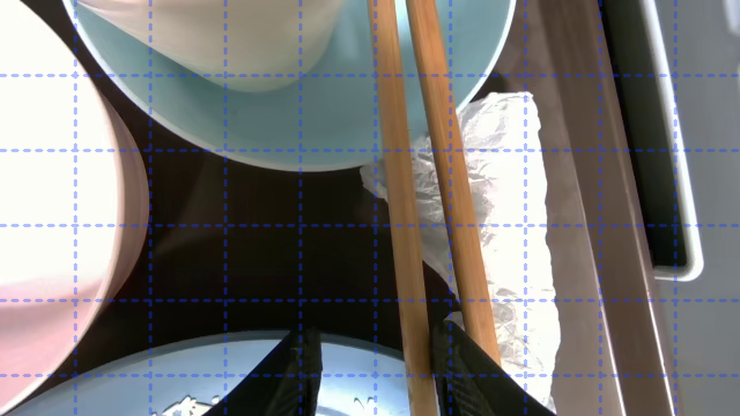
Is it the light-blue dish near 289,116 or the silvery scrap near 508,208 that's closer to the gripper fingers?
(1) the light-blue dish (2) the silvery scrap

(2)

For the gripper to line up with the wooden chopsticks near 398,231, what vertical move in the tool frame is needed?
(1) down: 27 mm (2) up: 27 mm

(2)

